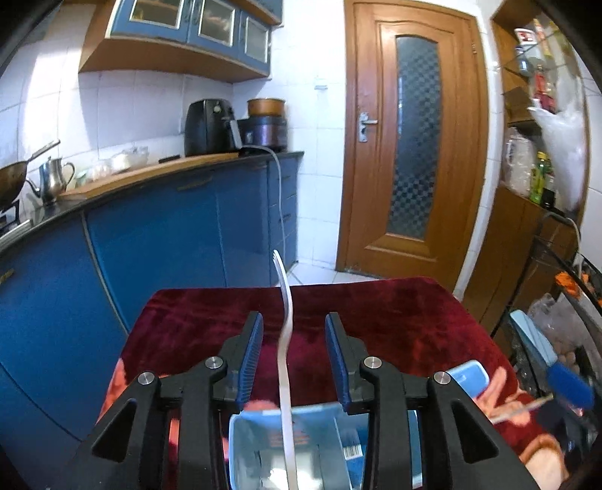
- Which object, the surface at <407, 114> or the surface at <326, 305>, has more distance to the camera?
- the surface at <407, 114>
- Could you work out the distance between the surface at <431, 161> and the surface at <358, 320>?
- around 46.9 in
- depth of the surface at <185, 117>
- around 40.2 in
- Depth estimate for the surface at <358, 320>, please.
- around 13.5 in
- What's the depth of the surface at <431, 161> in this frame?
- around 42.6 in
